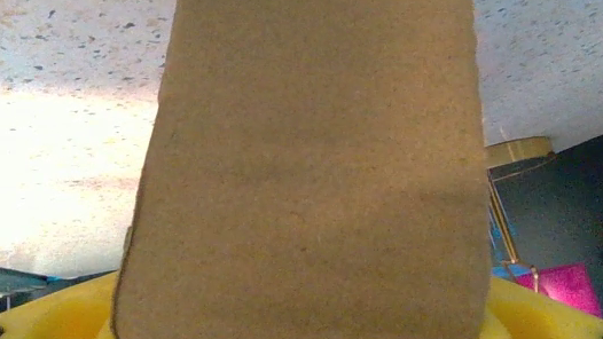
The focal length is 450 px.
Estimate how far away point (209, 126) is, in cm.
6.9
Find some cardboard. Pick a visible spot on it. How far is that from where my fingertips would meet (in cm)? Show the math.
Where the fingertips would meet: pixel (297, 281), depth: about 9.3 cm
Cardboard: pixel (307, 252), depth: about 6.4 cm
Ahead = object depth - fingertip depth = 6.4 - 9.3 = -2.9 cm
Right of the fingertips: about 0.1 cm
Down from the fingertips: about -1.5 cm
Total distance = sqrt(ahead^2 + right^2 + down^2) = sqrt((-2.9)^2 + 0.1^2 + (-1.5)^2) = 3.3 cm
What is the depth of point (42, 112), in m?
0.171
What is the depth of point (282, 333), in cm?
6.1
